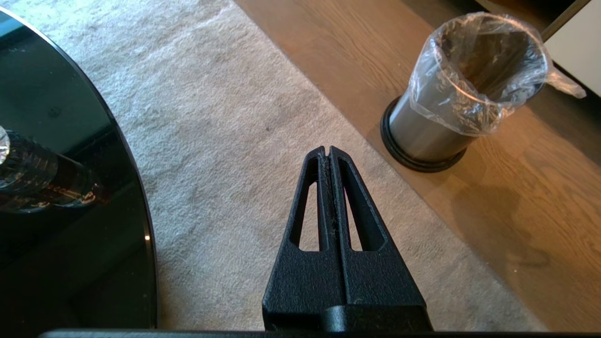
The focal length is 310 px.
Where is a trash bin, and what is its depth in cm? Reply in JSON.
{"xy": [482, 69], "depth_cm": 62.1}
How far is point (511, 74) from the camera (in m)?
0.567
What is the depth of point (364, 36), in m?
0.932
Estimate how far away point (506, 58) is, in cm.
58.3
